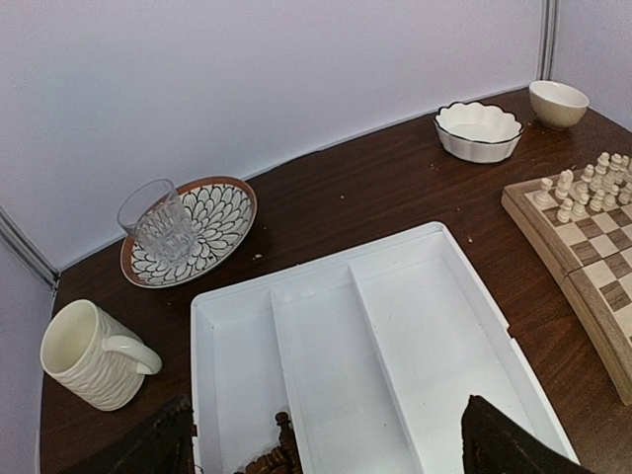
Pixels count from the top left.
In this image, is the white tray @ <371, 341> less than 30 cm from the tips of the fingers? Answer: Yes
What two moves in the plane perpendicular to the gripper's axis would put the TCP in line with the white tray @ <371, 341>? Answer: Right by 4.0 cm; down by 11.3 cm
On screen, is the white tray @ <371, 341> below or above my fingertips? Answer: Above
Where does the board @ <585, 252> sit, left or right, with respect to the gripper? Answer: Right
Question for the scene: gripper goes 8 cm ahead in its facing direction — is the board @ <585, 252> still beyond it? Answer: Yes
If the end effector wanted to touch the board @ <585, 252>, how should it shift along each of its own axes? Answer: Right by 27.3 cm; down by 3.4 cm; forward by 19.2 cm
